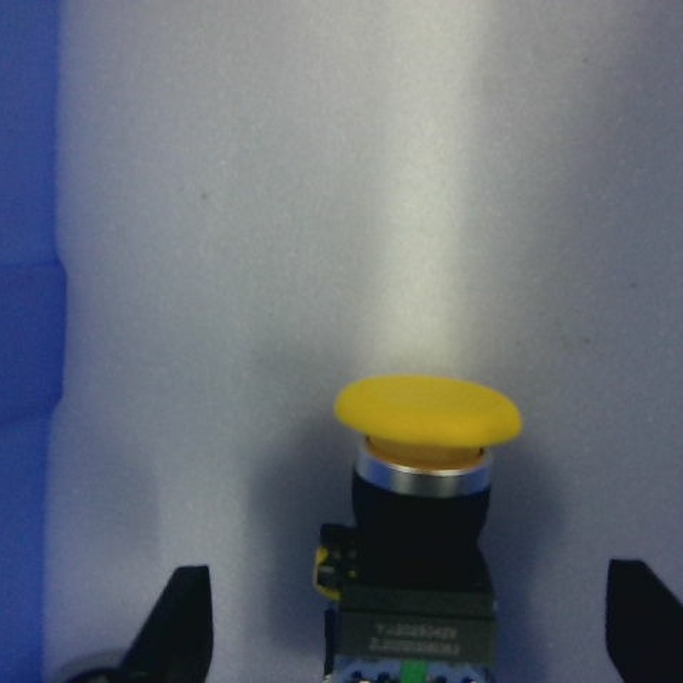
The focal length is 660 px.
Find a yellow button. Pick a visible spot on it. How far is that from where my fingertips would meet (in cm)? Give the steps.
Where the fingertips would meet: pixel (405, 579), depth ≈ 16.0 cm
Yellow button: pixel (403, 409), depth ≈ 14.1 cm
Ahead = object depth − fingertip depth = 14.1 − 16.0 = -1.9 cm
Right of the fingertips ≈ -0.2 cm
Down from the fingertips ≈ -4.3 cm
Total distance = √(ahead² + right² + down²) = √((-1.9)² + (-0.2)² + (-4.3)²) = 4.7 cm
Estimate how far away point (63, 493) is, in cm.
16.3
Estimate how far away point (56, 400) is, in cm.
15.7
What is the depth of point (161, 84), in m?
0.152
